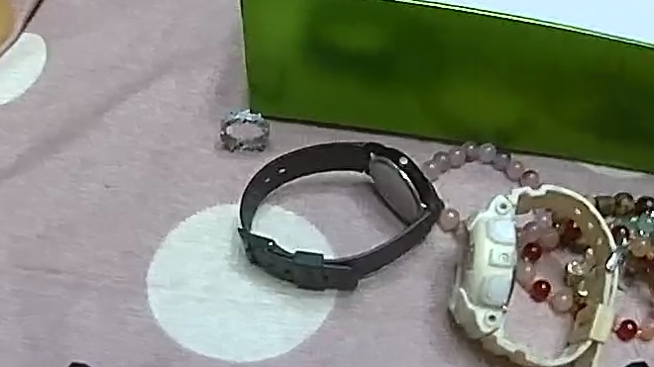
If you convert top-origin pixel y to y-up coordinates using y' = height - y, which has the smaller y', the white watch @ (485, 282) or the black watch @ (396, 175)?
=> the white watch
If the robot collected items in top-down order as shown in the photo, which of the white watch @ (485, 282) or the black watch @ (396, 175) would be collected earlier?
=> the black watch
